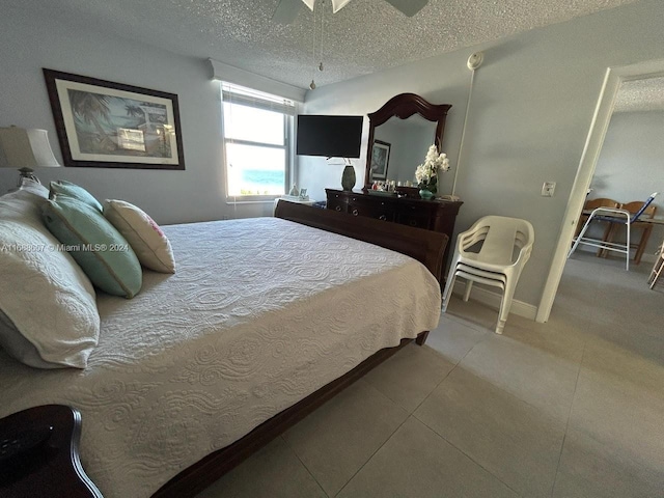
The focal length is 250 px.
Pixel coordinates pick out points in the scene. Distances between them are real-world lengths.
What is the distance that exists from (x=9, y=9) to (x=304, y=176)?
3.15 m

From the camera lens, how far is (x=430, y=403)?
1.37 m

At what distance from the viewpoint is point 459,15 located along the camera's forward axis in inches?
74.9

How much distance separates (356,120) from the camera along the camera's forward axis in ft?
10.1

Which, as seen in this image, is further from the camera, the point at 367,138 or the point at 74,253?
the point at 367,138

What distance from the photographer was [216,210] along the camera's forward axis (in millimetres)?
3570

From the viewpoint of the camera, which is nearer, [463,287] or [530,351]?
[530,351]

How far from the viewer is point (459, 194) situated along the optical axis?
2.58 metres

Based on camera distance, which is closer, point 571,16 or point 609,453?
point 609,453

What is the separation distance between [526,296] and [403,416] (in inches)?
70.7

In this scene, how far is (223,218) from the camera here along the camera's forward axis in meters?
3.66

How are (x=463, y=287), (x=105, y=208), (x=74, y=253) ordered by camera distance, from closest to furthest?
(x=74, y=253) → (x=105, y=208) → (x=463, y=287)

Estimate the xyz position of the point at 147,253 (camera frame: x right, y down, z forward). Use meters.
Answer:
(-0.82, 0.02, 1.13)

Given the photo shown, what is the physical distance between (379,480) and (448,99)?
3.02m

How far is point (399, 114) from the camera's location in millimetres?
2811

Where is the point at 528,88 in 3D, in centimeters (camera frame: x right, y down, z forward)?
(163, -133, 209)

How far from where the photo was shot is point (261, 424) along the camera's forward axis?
0.98 meters

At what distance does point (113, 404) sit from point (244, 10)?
268cm

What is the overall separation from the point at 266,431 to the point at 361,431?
481 mm

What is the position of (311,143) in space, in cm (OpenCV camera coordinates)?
(-27, -142, 340)

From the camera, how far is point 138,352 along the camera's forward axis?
694 mm

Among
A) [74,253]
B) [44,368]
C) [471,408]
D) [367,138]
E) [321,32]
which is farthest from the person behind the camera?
[367,138]

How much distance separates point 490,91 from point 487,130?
1.06 feet
